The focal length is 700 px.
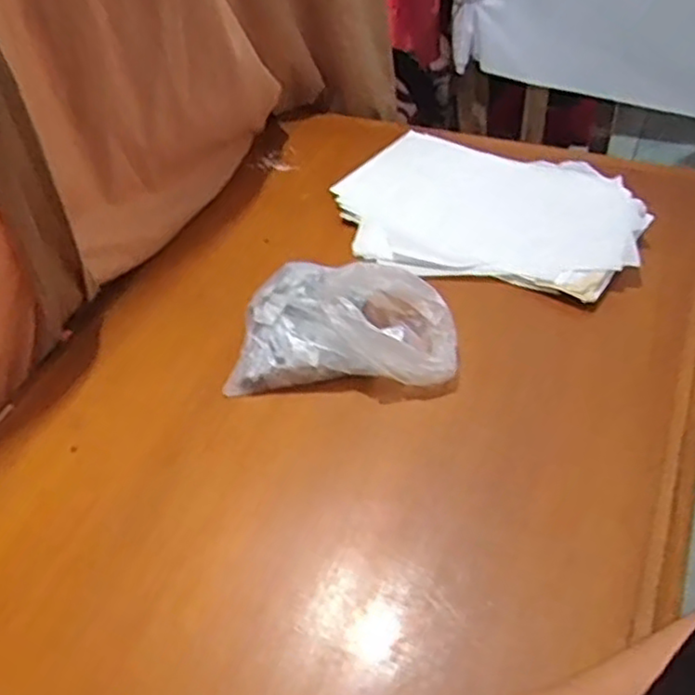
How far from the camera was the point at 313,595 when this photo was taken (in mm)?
673

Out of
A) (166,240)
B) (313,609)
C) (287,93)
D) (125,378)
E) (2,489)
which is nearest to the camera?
(313,609)

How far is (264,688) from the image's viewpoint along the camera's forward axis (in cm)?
62.4

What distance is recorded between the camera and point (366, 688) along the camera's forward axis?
2.044ft

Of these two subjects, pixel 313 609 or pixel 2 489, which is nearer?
pixel 313 609

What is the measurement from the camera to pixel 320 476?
0.78 m

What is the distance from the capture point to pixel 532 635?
63.9cm

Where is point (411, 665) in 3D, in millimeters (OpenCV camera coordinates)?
(57, 286, 632)

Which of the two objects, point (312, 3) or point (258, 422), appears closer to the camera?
point (258, 422)

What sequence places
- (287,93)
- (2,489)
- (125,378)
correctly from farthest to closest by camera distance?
(287,93)
(125,378)
(2,489)

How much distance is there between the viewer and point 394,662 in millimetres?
635

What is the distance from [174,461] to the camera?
0.80 m

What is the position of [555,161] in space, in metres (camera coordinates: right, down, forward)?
(0.330, -0.296, 1.117)

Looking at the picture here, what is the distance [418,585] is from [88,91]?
68.6 cm

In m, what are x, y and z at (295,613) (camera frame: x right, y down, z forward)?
(-0.049, 0.251, 0.663)

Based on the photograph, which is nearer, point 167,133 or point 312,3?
point 167,133

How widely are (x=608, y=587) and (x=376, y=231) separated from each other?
55.5 centimetres

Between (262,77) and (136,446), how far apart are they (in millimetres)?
601

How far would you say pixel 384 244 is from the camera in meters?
1.00

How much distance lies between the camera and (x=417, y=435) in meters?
0.80

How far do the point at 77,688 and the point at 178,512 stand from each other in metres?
0.18

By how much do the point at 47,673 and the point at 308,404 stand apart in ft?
1.25

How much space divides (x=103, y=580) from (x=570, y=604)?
1.497 ft
